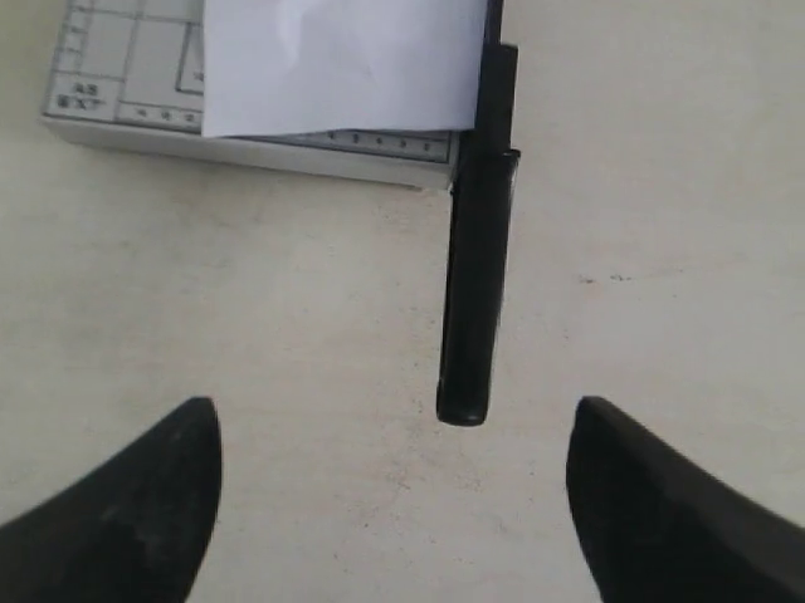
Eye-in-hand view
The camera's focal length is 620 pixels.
Prompt: In the image, to point at the paper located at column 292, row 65, up or down for the end effector?
Response: up

Prompt: If we only count the gripper's forward direction, how far is the paper from the fingertips?
Response: 17.8 cm

Prompt: gripper to the paper: go left or go right?
Response: left

